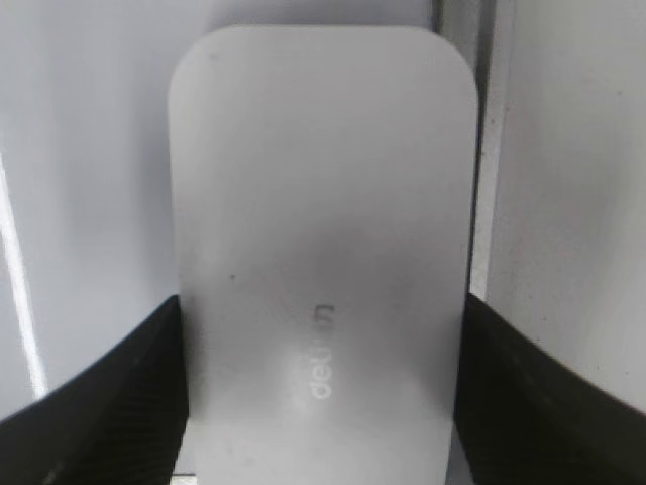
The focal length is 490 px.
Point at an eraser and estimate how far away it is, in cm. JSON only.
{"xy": [323, 202], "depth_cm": 9.8}
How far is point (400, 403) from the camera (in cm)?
10.8
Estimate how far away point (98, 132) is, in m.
0.13
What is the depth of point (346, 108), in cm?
9.4
